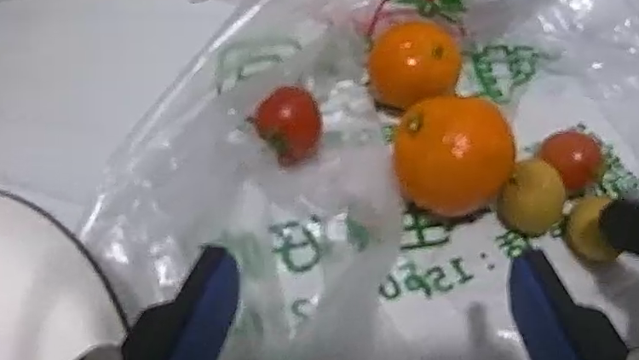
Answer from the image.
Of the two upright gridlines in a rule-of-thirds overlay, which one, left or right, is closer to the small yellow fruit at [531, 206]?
right
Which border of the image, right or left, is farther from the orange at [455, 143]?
left
